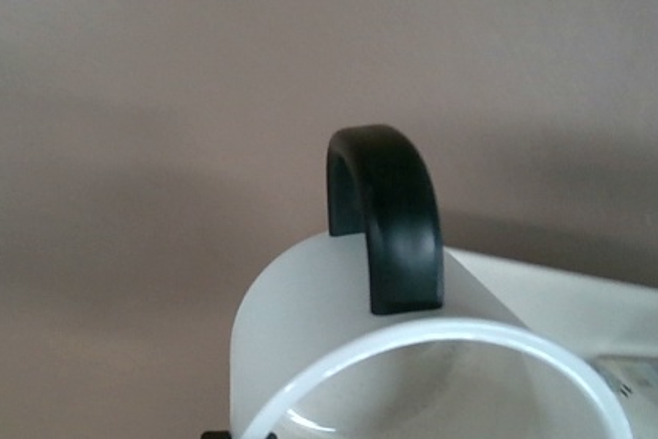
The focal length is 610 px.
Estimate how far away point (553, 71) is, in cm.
34.7
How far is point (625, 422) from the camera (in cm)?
13.5
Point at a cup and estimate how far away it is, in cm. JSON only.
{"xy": [411, 402], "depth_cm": 21.5}
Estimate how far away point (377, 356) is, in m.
0.209
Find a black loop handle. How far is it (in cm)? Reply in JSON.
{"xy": [383, 200], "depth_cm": 12.7}
